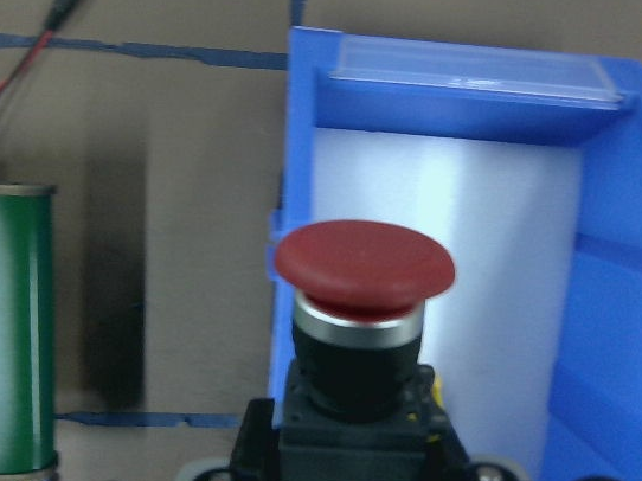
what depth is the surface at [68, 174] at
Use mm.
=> I'd say 340 mm.
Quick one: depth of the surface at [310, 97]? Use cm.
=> Roughly 27.5 cm from the viewpoint.
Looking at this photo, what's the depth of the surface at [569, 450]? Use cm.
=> 35.2 cm, roughly.
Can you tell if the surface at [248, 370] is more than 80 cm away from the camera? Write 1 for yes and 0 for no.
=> 0
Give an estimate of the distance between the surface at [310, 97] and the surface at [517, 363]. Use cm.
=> 22.4 cm or so.
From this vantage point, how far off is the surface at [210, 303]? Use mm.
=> I'd estimate 362 mm.
